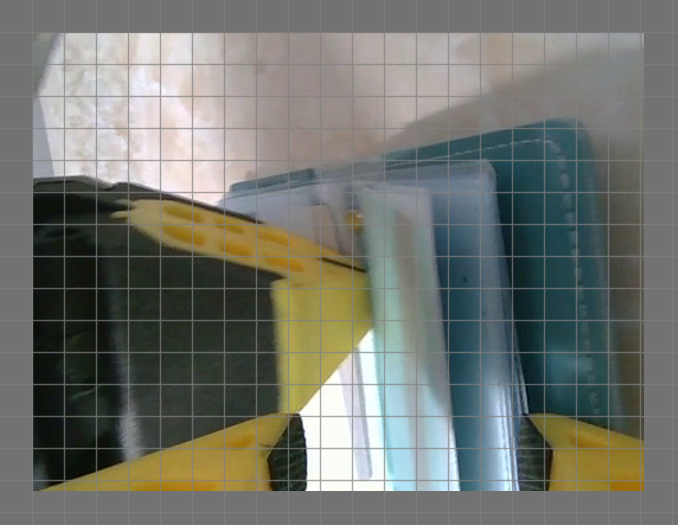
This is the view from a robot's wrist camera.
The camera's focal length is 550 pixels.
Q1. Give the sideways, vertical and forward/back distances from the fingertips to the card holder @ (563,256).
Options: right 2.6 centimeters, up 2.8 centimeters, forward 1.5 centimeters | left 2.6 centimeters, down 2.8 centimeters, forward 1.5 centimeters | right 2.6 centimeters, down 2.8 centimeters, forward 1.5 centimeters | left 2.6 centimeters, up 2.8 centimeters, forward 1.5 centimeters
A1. right 2.6 centimeters, up 2.8 centimeters, forward 1.5 centimeters

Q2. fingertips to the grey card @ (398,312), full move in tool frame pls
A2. Left 0.3 centimeters, up 0.1 centimeters, forward 3.7 centimeters

